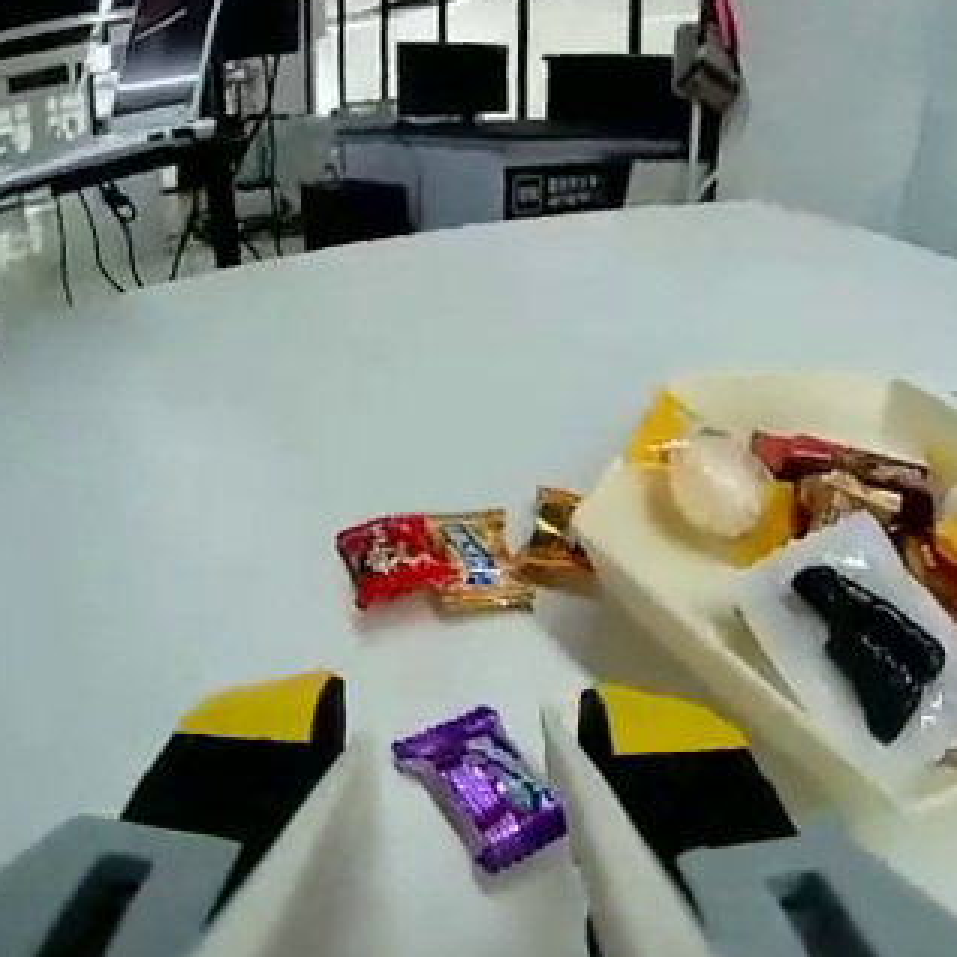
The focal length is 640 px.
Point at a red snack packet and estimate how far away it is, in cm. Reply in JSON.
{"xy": [392, 561], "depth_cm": 18.3}
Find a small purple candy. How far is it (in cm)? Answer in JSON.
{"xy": [498, 805], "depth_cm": 11.7}
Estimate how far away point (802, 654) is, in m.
0.134
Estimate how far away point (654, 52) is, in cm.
308.1
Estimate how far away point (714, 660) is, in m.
0.127
